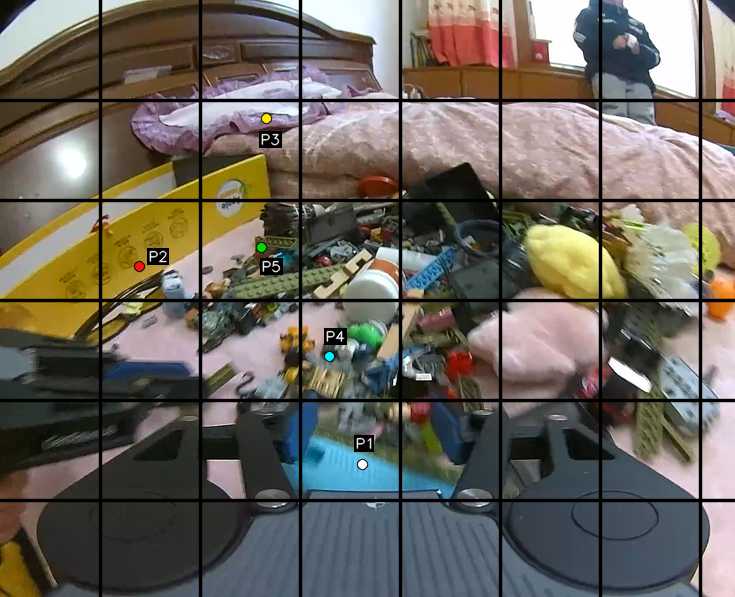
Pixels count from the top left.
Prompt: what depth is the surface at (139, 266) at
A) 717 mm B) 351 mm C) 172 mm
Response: B

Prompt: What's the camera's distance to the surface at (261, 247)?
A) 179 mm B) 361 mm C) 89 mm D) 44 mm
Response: B

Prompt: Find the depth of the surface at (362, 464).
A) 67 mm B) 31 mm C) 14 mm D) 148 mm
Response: D

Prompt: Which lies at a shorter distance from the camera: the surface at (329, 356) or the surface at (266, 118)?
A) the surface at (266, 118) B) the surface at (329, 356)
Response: B

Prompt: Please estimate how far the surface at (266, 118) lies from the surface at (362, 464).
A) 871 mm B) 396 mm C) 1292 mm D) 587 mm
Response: D

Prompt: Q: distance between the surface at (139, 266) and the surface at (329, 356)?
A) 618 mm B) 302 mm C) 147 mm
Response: B

